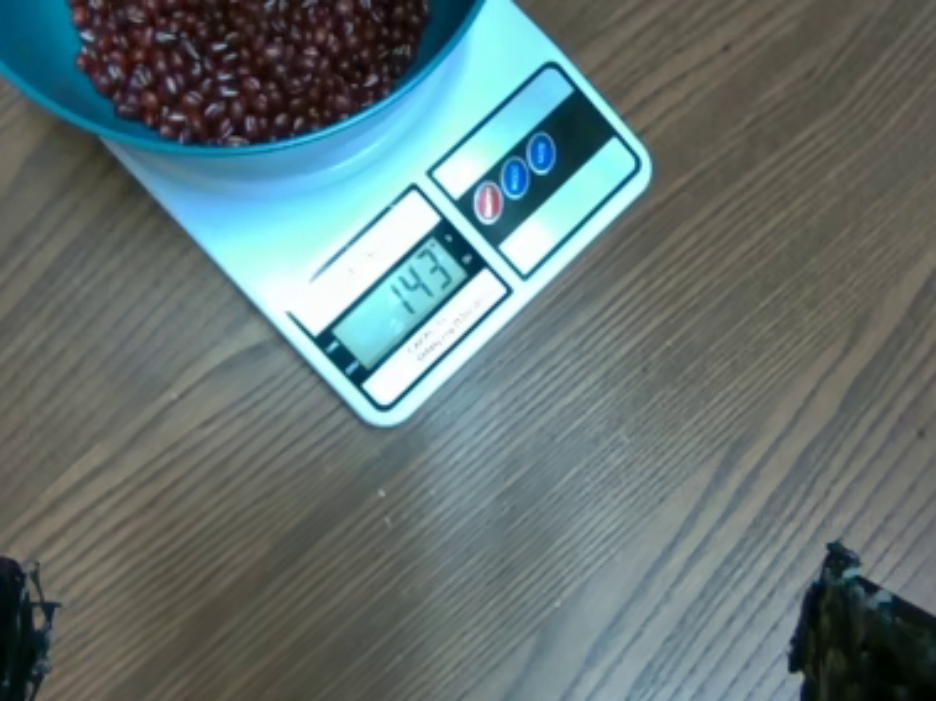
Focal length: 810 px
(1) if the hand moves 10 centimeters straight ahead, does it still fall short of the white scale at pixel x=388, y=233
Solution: yes
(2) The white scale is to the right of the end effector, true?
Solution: no
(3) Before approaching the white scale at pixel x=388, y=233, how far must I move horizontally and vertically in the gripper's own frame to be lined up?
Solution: left 1.4 centimeters, down 2.9 centimeters
